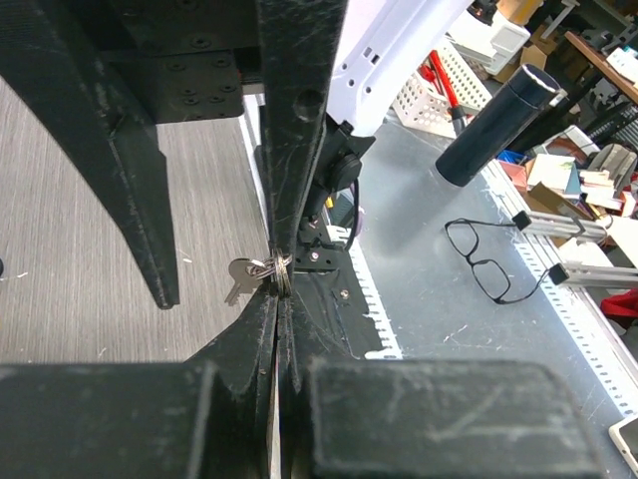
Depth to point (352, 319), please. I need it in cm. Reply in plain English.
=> The camera sees point (352, 319) at a depth of 48.2 cm.
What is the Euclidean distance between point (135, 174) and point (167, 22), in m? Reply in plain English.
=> The segment joining point (135, 174) and point (167, 22) has a length of 0.047 m.
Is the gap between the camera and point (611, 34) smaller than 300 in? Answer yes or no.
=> yes
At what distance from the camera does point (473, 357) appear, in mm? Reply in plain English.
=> Along the camera's viewing axis, point (473, 357) is 535 mm out.
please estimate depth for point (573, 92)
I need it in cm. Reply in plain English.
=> From the viewpoint of this photo, point (573, 92) is 323.5 cm away.
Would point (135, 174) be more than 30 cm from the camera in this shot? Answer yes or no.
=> no
